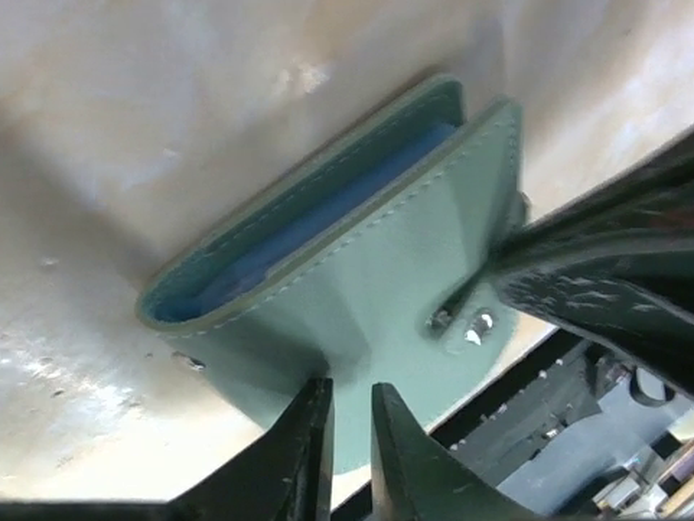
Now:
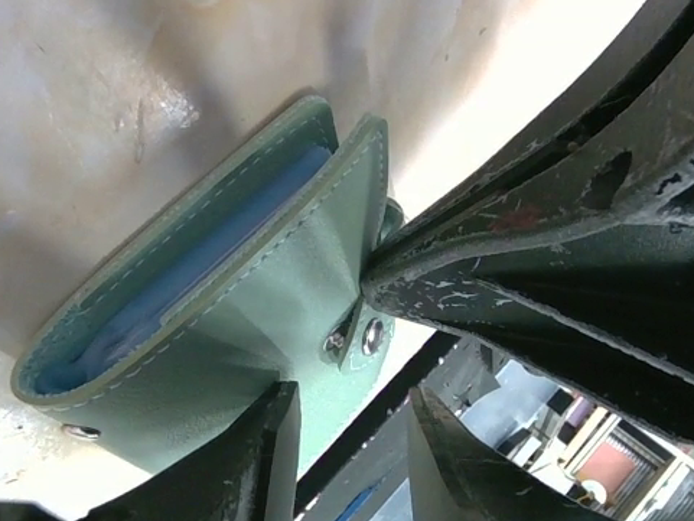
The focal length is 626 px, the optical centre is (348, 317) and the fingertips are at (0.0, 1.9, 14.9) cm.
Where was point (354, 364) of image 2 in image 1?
[451, 347]
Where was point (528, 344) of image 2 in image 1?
[663, 355]
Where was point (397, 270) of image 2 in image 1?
[533, 261]
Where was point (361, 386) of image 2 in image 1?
[456, 374]
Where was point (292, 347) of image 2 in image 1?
[388, 317]
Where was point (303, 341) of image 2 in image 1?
[400, 313]
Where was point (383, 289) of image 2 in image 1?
[513, 279]
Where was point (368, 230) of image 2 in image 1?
[494, 212]
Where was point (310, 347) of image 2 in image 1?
[407, 320]
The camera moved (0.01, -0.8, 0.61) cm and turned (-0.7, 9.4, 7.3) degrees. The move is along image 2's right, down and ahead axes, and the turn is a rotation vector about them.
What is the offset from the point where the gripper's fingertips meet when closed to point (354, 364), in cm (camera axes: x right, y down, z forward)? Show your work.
Same point in image 1: (451, 347)
Lens distortion: small
Corrected for the turn = (451, 347) rotated by (0.7, -9.4, -7.3) degrees = (350, 332)
Disparity in y = 332 - 364 = -32 px
Pixels from centre = 332 - 317 = 15 px
Depth = (focal length * move down - pixels from centre * move ahead) / disparity = (626 * (-0.8) - 15 * 0.61) / (-32) = (-500.8 - 9.15) / (-32) = -509.95 / (-32) = 15.9 cm
Right of the camera = (x - centre x) * depth / focal length = (354 - 348) * 15.9 / 626 = 0.2 cm
Down from the camera = (y - centre y) * depth / focal length = (364 - 317) * 15.9 / 626 = 1.2 cm
From the fingertips = (right, down, depth) - fingertips = (0.2, 1.2, 15.9) - (0.0, 1.9, 14.9) = (0.2, -0.7, 1.0) cm
Between the fingers? maybe
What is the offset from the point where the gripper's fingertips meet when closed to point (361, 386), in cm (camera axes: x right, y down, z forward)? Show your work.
Same point in image 1: (456, 374)
Lens distortion: small
Corrected for the turn = (456, 374) rotated by (0.7, -9.4, -7.3) degrees = (358, 358)
Disparity in y = 358 - 386 = -28 px
Pixels from centre = 358 - 317 = 41 px
Depth = (focal length * move down - pixels from centre * move ahead) / disparity = (626 * (-0.8) - 41 * 0.61) / (-28) = (-500.8 - 25.01) / (-28) = -525.81 / (-28) = 18.8 cm
Right of the camera = (x - centre x) * depth / focal length = (361 - 348) * 18.8 / 626 = 0.4 cm
Down from the camera = (y - centre y) * depth / focal length = (386 - 317) * 18.8 / 626 = 2.1 cm
From the fingertips = (right, down, depth) - fingertips = (0.4, 2.1, 18.8) - (0.0, 1.9, 14.9) = (0.4, 0.2, 3.9) cm
Between the fingers? no
